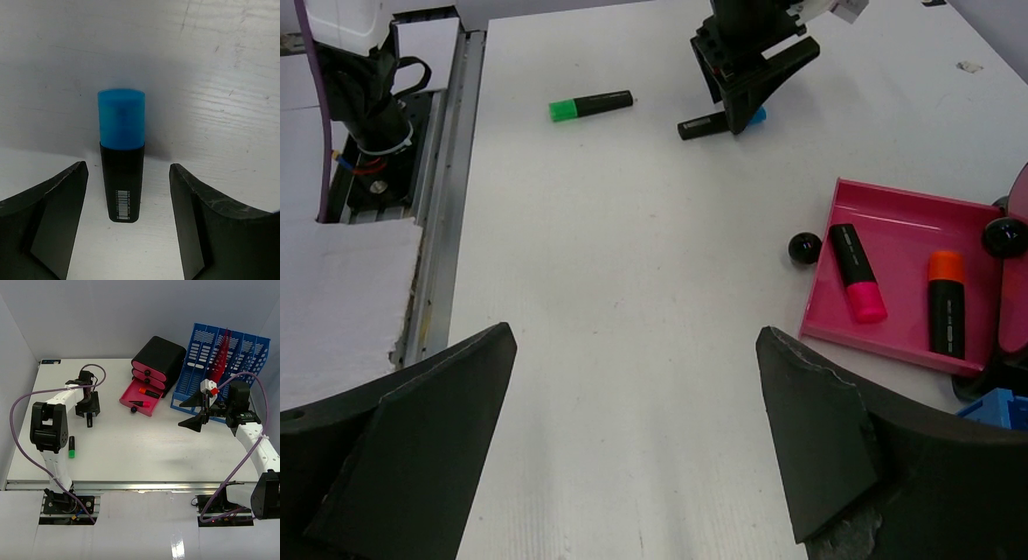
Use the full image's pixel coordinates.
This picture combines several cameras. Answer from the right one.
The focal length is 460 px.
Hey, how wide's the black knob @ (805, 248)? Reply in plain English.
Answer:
The black knob @ (805, 248) measures 27 millimeters across.
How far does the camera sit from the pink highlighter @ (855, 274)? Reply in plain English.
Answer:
Along the camera's viewing axis, the pink highlighter @ (855, 274) is 404 millimeters out.
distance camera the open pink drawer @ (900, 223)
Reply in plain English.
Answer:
The open pink drawer @ (900, 223) appears at a camera distance of 450 millimeters.
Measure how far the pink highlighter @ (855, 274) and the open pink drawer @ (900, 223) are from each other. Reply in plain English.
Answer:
Straight-line distance, the pink highlighter @ (855, 274) to the open pink drawer @ (900, 223): 95 millimeters.
